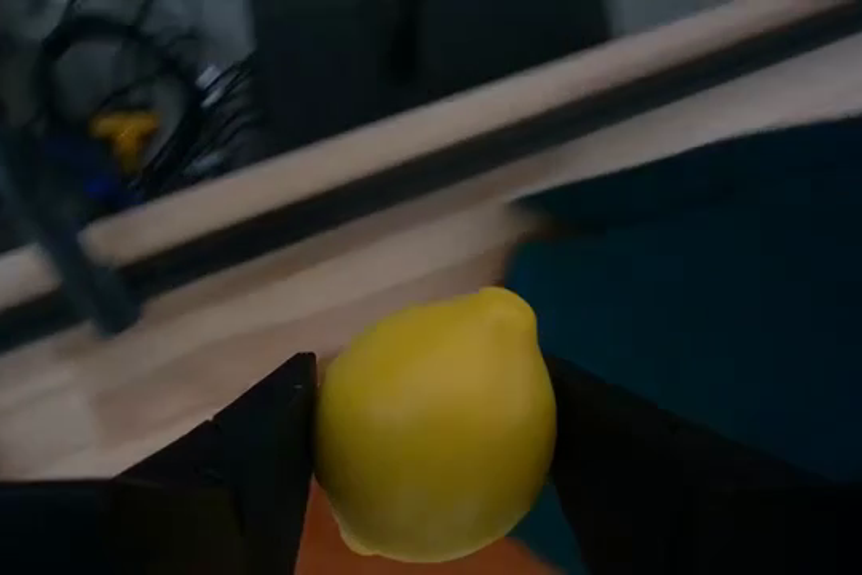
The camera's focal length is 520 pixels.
What depth would a depth sensor at the camera report for the yellow fruit at (434, 406), in meters? Just the number.
=> 0.083
